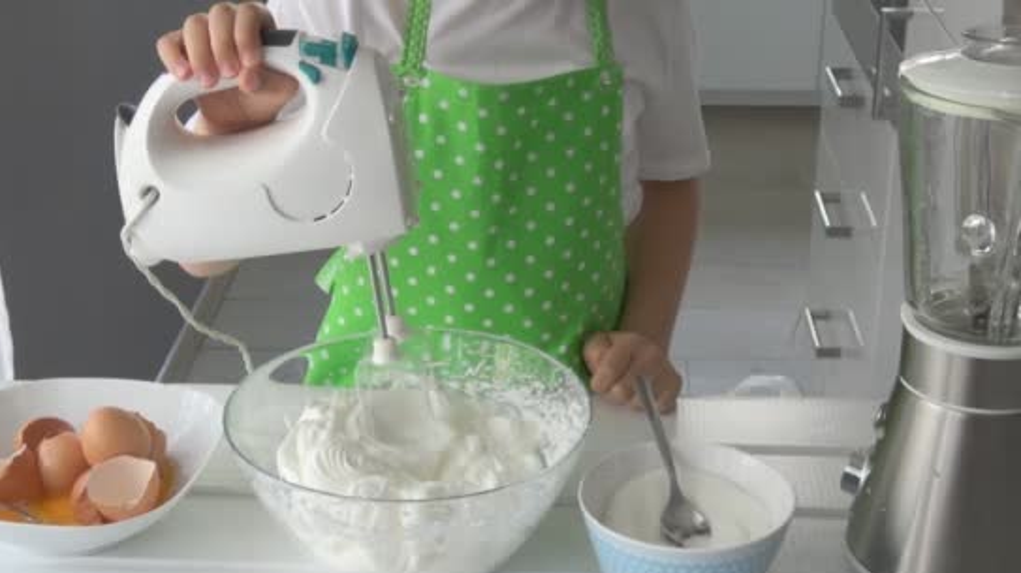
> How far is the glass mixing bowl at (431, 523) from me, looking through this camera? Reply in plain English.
The distance from the camera to the glass mixing bowl at (431, 523) is 1.46 metres.
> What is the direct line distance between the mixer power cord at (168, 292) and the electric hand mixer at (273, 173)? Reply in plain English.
The electric hand mixer at (273, 173) lies at a distance from the mixer power cord at (168, 292) of about 0.17 metres.
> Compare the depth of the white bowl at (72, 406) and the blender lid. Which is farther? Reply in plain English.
Between the white bowl at (72, 406) and the blender lid, the greater distance from the camera belongs to the white bowl.
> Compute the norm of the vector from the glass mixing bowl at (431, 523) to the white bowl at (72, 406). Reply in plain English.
Taking depth into account, the glass mixing bowl at (431, 523) and the white bowl at (72, 406) are 0.38 metres apart.
